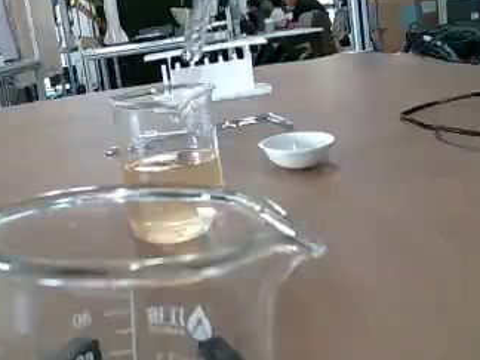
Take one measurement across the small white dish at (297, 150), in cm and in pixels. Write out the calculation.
Actual size ≈ 5.7 cm
Edges: (264, 151), (329, 151)
Size in pixels = 329 − 264 = 65 px
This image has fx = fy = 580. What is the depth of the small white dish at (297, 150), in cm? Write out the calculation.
Distance from the camera = focal length × actual size ÷ size in pixels = 580 × 5.7 ÷ 65 = 50.9 cm
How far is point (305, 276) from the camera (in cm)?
31.6
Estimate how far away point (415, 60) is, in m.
1.213
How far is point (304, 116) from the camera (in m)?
0.776
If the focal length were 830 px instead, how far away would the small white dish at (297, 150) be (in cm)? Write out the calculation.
Distance from the camera = focal length × actual size ÷ size in pixels = 830 × 5.7 ÷ 65 = 72.8 cm
